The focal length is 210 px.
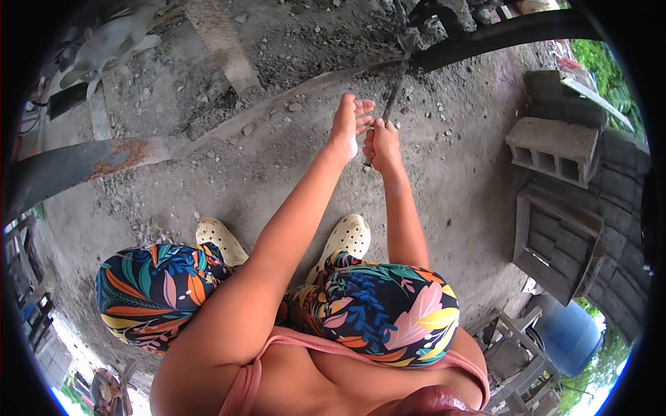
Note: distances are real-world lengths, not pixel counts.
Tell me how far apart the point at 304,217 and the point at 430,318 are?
22.7 centimetres

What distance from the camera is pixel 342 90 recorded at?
494 mm

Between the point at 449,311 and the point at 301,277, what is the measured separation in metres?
0.463

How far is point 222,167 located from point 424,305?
529 millimetres

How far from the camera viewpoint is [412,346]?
0.160 meters

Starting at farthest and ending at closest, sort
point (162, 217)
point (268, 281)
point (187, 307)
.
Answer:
1. point (162, 217)
2. point (268, 281)
3. point (187, 307)

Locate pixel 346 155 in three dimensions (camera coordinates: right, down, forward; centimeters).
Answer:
(2.2, -8.5, 33.9)

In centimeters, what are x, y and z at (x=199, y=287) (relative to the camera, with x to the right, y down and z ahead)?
(-15.7, 9.1, 20.2)

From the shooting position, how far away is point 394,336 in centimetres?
17.1

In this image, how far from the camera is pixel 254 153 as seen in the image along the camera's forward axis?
0.500 meters

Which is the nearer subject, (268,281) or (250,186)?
(268,281)

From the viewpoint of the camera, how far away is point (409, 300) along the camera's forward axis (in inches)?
7.30

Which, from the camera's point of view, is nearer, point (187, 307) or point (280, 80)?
point (187, 307)

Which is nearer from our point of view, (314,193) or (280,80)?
(314,193)

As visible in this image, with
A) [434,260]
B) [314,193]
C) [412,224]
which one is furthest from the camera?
[434,260]

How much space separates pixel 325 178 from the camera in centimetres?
33.4

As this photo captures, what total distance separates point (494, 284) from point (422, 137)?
90.6 cm

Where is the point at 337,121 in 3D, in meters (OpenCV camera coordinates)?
(0.008, -0.141, 0.326)

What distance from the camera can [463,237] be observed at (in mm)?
674

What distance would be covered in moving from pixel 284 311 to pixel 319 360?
0.664ft

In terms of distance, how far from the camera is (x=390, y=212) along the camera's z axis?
0.403 meters

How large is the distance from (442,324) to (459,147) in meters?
0.598

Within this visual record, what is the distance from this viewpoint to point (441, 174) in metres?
0.588
